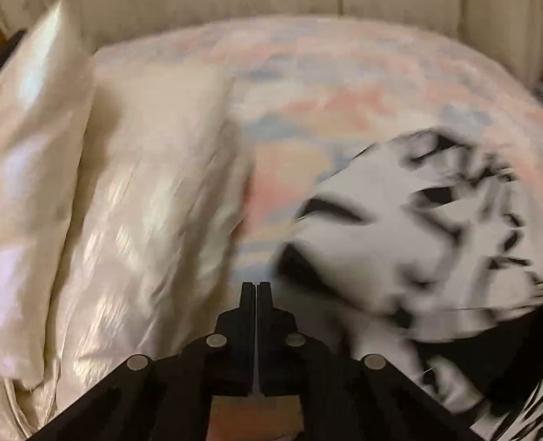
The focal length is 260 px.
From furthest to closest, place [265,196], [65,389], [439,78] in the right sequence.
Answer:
[439,78] → [265,196] → [65,389]

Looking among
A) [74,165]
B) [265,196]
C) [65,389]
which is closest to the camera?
[65,389]

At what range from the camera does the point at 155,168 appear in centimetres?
12.3

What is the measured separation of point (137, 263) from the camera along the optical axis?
10.5cm

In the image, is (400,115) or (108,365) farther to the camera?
(400,115)

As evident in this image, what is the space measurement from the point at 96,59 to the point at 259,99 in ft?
3.12

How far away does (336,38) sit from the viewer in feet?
1.63

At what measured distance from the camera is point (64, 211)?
102 millimetres

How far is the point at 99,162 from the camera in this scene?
0.12m

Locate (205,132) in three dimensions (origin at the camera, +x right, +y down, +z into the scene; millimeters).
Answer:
(-38, -52, 142)

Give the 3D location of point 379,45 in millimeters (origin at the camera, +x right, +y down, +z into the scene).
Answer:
(269, -425, 479)

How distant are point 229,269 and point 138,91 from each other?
15.5cm

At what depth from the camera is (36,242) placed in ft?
0.28

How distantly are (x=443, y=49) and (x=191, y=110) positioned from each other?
0.80 metres

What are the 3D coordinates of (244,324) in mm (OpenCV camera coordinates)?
(-9, 38, 88)

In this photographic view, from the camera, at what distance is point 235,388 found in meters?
0.06

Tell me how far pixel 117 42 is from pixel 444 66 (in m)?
1.26

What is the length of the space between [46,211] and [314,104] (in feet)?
1.08

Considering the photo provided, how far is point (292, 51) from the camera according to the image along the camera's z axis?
1.479 ft

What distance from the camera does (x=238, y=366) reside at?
69 mm

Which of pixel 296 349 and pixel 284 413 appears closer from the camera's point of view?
pixel 296 349

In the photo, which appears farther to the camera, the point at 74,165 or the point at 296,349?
the point at 74,165
